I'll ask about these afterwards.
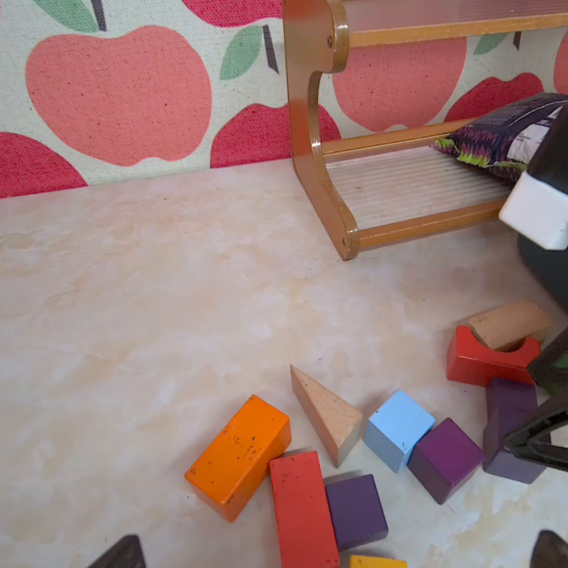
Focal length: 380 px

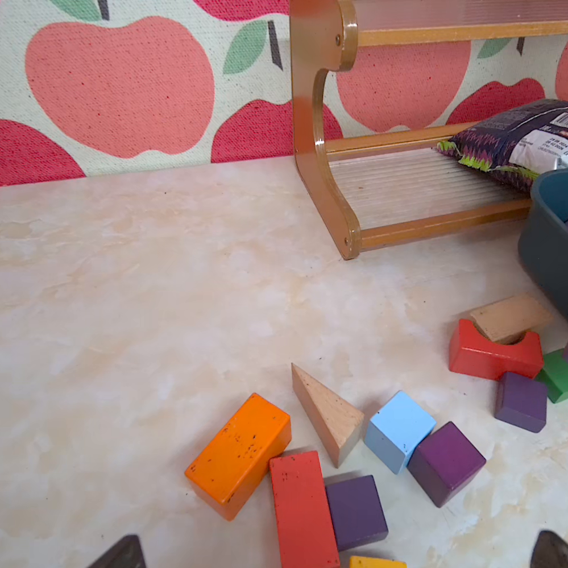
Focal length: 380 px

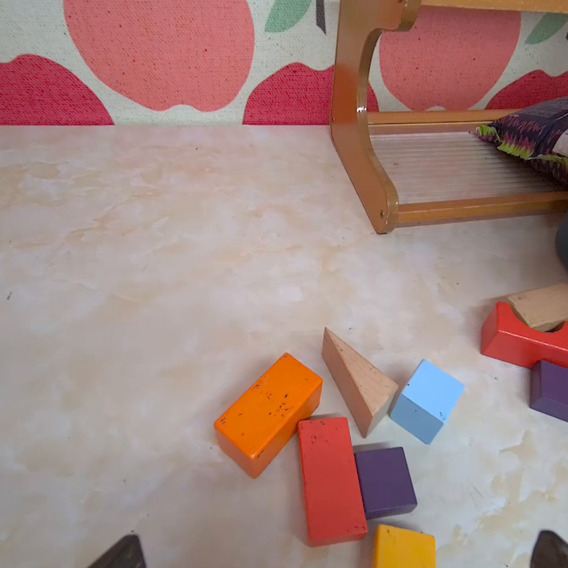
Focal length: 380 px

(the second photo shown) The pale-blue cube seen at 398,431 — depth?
0.226 metres

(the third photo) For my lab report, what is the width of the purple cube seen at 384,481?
0.028 metres

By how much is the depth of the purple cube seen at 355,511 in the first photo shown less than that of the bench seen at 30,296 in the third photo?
0.062 metres

